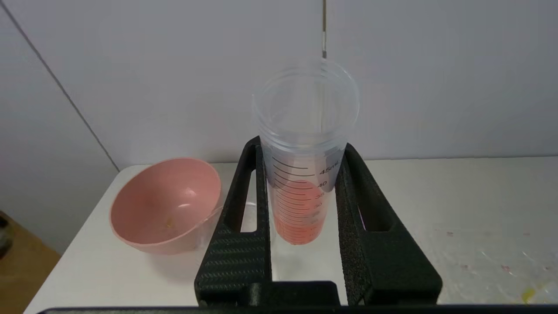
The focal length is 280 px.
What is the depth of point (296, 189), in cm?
11.2
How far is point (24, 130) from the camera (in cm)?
49.6
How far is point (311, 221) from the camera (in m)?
0.134
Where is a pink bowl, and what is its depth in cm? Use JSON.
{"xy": [165, 202], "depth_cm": 44.0}
